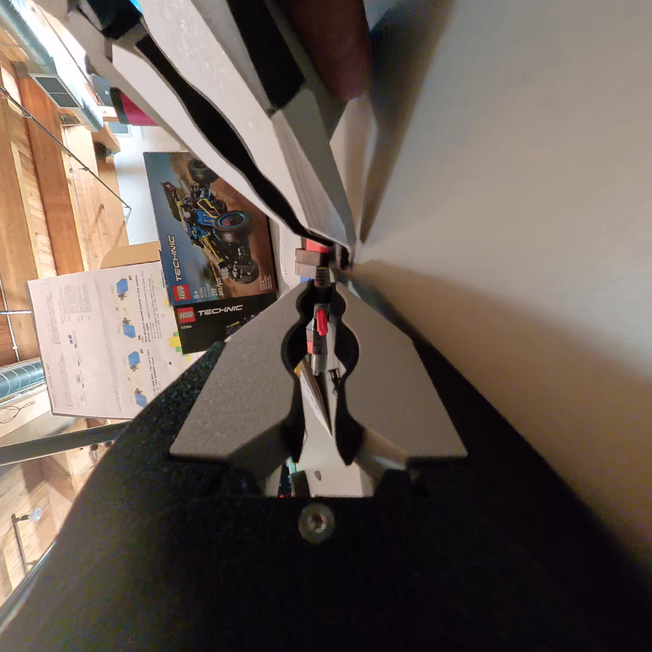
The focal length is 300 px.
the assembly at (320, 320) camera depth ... 14.0 cm
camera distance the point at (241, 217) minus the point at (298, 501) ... 34.2 cm
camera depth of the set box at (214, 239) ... 39.0 cm
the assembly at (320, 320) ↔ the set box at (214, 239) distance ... 31.0 cm
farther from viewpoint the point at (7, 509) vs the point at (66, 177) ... The point at (66, 177)
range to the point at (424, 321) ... 9.8 cm
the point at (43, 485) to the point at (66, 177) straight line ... 446.9 cm
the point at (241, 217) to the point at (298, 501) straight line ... 40.0 cm
